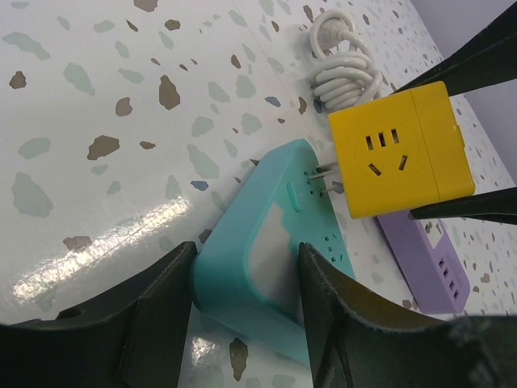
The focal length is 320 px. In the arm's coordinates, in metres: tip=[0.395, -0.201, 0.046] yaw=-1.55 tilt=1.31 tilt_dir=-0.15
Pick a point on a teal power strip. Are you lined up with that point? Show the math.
Teal power strip: at (245, 268)
Going straight down, the gripper lands at: (246, 248)
Offset right in the image ~ -0.015 m
Offset up in the image ~ -0.016 m
Image right, in the arm's axes = (cos(yaw), sin(yaw)) = (cos(-1.55), sin(-1.55)) = (0.021, -1.000)
Image up, in the arm's axes = (-sin(yaw), cos(yaw)) = (1.000, 0.021)
Move = offset right * image right + offset up * image up = -0.015 * (0.021, -1.000) + (-0.016) * (1.000, 0.021) = (-0.016, 0.015) m
Goal = tip + move = (0.395, -0.201) + (-0.016, 0.015) = (0.379, -0.186) m
Length of the move = sqrt((-0.016)**2 + 0.015**2) = 0.022 m
Lined up (within 0.02 m)? 0.022 >= 0.02, so no
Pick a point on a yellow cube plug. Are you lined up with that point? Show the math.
Yellow cube plug: at (399, 141)
Going straight down, the gripper lands at: (246, 248)
Offset right in the image ~ 0.056 m
Offset up in the image ~ 0.050 m
Image right, in the arm's axes = (cos(yaw), sin(yaw)) = (cos(-1.55), sin(-1.55)) = (0.021, -1.000)
Image up, in the arm's axes = (-sin(yaw), cos(yaw)) = (1.000, 0.021)
Move = offset right * image right + offset up * image up = 0.056 * (0.021, -1.000) + 0.050 * (1.000, 0.021) = (0.051, -0.055) m
Goal = tip + move = (0.395, -0.201) + (0.051, -0.055) = (0.446, -0.256) m
Length of the move = sqrt(0.051**2 + (-0.055)**2) = 0.075 m
Lined up (within 0.02 m)? 0.075 >= 0.02, so no
